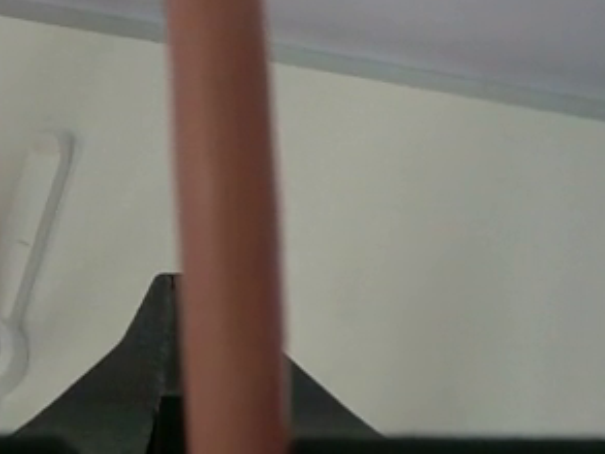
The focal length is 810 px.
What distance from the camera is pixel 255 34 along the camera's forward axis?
6.0cm

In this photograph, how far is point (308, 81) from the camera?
66.6 cm

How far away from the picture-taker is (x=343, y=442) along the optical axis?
35 millimetres

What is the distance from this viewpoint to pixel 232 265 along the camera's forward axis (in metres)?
0.060

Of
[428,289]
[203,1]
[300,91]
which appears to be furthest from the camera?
[300,91]

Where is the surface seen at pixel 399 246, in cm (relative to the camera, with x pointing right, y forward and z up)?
(6.9, 60.3, -1.4)

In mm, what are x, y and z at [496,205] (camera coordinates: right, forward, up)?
(140, 611, 17)

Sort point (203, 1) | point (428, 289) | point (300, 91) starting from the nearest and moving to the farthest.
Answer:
point (203, 1), point (428, 289), point (300, 91)

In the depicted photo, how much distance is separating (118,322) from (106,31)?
272mm

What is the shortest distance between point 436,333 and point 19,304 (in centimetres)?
30.4

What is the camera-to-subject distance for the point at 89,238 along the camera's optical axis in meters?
0.620

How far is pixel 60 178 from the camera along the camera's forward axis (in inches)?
24.97

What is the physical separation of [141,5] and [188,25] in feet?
2.204

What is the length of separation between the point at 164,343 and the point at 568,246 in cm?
52.9

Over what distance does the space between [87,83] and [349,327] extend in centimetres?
30.8

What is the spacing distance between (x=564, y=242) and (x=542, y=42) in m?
0.146

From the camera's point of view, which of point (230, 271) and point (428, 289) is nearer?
point (230, 271)

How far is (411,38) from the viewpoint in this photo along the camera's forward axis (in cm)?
63.9

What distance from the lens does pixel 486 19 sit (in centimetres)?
59.7

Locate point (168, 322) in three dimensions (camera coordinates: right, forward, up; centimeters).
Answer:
(-1.9, 11.5, -1.4)

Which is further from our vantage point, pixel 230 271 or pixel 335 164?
pixel 335 164

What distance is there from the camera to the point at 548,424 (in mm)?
546
